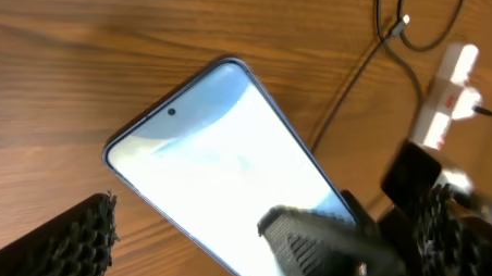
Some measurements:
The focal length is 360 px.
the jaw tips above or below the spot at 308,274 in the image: above
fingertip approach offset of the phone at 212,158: 2.4 inches
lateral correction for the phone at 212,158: left
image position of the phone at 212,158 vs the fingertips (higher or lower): higher
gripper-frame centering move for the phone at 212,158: left by 0.7 inches and down by 1.1 inches
